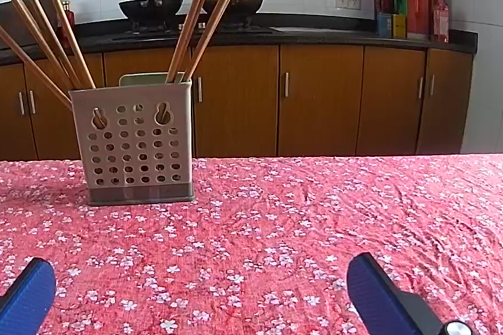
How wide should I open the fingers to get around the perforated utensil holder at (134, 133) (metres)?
Roughly 0.128 metres.
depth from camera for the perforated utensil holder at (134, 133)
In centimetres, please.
Roughly 38.1 centimetres.
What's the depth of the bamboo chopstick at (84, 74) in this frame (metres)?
Roughly 0.347 metres.
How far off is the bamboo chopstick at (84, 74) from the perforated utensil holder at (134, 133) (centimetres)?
Roughly 8.6 centimetres.
